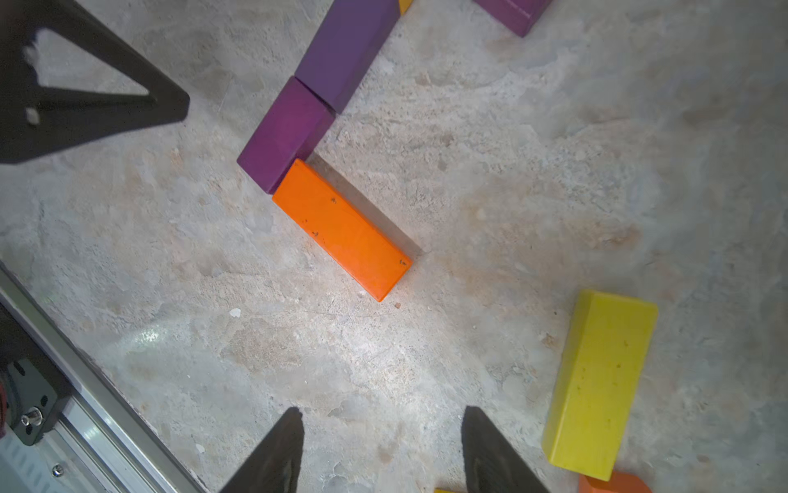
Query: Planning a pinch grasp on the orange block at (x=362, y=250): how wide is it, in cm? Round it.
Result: 3 centimeters
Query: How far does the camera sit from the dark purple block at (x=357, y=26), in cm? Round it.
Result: 15 centimeters
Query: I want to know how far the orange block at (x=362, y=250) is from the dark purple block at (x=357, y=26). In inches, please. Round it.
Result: 5 inches
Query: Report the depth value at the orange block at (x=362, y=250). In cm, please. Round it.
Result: 16 centimeters
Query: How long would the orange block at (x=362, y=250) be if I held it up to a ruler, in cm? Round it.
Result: 9 centimeters
